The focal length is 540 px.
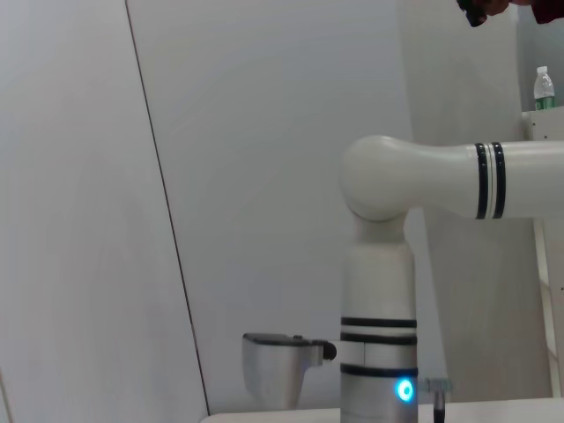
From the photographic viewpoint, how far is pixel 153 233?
0.81 metres

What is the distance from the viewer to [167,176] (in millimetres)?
859

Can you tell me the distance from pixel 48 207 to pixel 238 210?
0.32 meters

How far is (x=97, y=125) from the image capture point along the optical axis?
2.341 ft

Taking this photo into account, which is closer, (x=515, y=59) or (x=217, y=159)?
(x=217, y=159)

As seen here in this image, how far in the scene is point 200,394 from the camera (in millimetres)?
890

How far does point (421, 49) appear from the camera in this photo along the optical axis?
6.114 feet

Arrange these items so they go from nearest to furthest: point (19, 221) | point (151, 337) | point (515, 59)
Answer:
point (19, 221), point (151, 337), point (515, 59)

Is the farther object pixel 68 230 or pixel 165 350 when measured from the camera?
pixel 165 350

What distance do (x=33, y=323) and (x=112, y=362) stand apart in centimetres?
14.7

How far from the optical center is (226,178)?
849 mm

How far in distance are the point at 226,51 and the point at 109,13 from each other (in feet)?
0.57

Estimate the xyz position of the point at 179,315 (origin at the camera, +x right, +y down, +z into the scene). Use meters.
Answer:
(-0.154, 0.161, 0.858)

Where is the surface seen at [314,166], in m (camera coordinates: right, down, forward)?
(0.059, -0.073, 0.830)

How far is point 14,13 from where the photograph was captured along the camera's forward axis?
0.59 m

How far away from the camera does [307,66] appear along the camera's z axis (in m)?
0.81

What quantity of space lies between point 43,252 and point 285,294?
397mm

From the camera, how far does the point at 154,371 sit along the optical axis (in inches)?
30.08

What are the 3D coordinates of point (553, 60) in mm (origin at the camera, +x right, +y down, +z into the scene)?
(1120, -622, 2186)

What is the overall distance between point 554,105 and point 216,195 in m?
1.75

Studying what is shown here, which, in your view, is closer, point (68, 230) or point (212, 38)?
point (68, 230)

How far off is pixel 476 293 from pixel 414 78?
77.5 cm

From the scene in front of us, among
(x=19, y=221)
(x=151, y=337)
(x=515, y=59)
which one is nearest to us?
(x=19, y=221)
